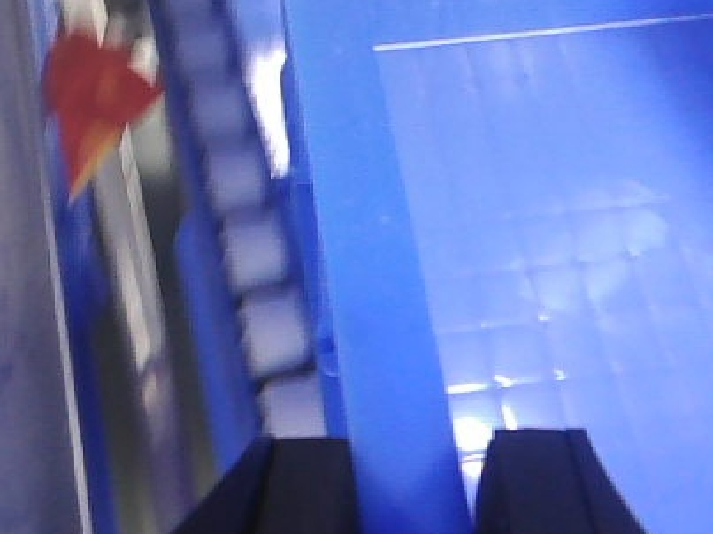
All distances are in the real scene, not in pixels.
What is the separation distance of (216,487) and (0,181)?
0.30m

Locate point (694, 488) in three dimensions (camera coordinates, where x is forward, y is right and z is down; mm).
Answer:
(272, 106, 69)

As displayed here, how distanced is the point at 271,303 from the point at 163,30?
0.592 feet

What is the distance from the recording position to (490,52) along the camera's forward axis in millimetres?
341

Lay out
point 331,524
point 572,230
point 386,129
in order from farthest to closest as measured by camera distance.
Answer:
1. point 572,230
2. point 386,129
3. point 331,524

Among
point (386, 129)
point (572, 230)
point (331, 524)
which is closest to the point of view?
point (331, 524)

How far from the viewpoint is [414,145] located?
35.8 cm

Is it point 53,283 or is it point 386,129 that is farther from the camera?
point 53,283

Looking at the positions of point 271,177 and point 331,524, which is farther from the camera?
point 271,177

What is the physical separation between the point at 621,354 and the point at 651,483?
0.04 metres

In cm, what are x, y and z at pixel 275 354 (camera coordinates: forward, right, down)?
(37.5, -3.5, 3.7)

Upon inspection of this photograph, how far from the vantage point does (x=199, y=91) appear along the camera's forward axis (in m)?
0.45

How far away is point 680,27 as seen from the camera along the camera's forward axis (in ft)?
1.14

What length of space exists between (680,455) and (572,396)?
38mm

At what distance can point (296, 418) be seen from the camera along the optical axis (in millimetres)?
369

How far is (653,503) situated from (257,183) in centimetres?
22.6

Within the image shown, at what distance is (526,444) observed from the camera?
0.10 metres

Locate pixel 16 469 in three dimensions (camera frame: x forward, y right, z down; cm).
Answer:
(29.9, -11.2, 6.7)

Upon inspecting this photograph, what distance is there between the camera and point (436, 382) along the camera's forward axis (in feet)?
0.41

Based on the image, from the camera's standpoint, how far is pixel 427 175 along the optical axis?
1.145 feet

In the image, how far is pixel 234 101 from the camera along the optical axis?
44.5 cm

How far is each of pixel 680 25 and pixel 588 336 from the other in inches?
5.79

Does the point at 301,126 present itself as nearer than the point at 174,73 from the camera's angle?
Yes
